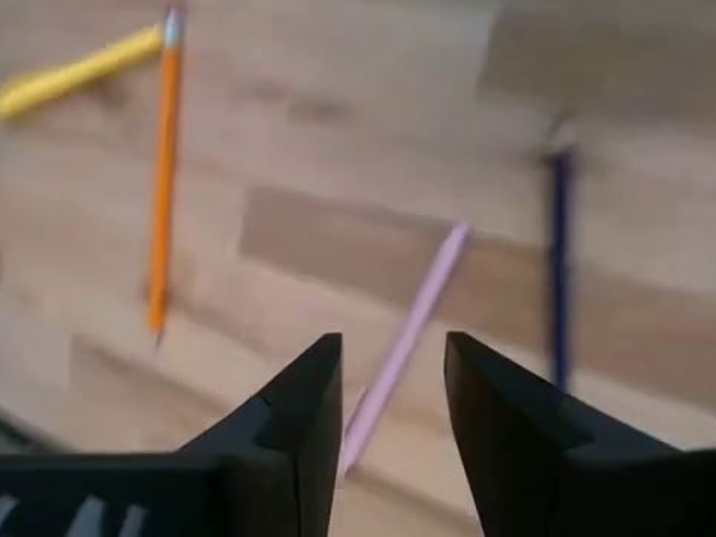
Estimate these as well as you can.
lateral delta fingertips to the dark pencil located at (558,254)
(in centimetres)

7.4 centimetres right

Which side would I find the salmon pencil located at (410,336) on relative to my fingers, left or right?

right

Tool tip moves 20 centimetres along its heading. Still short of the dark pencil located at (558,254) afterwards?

no

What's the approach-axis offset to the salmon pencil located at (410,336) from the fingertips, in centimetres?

10.7 centimetres

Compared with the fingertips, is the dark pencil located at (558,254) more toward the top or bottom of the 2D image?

top

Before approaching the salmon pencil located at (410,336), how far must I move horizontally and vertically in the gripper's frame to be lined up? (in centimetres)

1.6 centimetres right, 5.4 centimetres down

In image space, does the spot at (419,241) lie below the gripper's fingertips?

no

